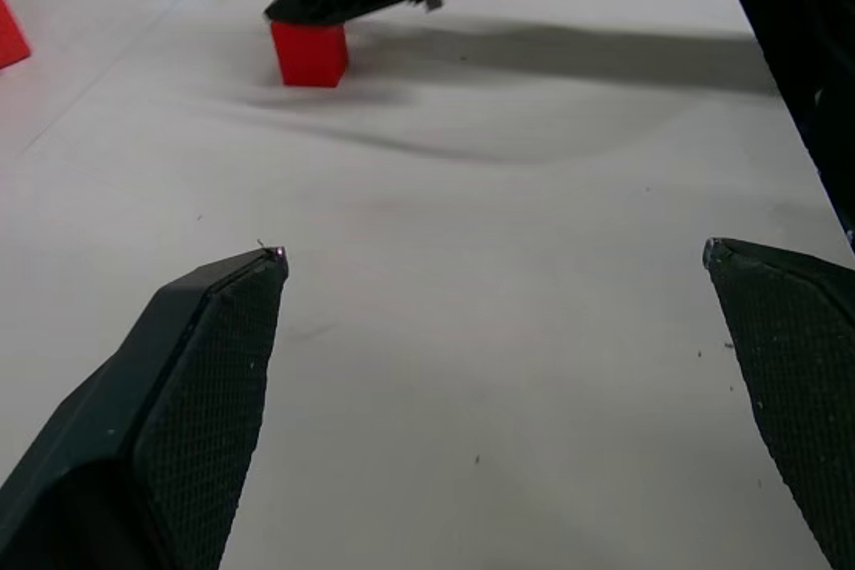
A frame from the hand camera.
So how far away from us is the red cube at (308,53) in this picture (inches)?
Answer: 12.6
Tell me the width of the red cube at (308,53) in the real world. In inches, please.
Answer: 1.4
